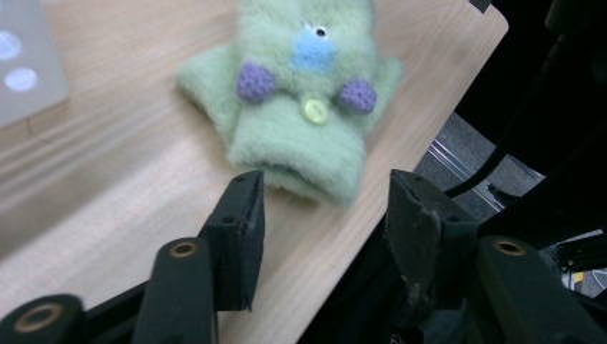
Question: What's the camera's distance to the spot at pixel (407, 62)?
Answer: ~9.5 inches

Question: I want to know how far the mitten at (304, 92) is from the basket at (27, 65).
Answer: ~3.9 inches

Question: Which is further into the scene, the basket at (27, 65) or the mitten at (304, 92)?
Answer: the mitten

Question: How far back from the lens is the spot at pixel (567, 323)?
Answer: ~1.9 inches

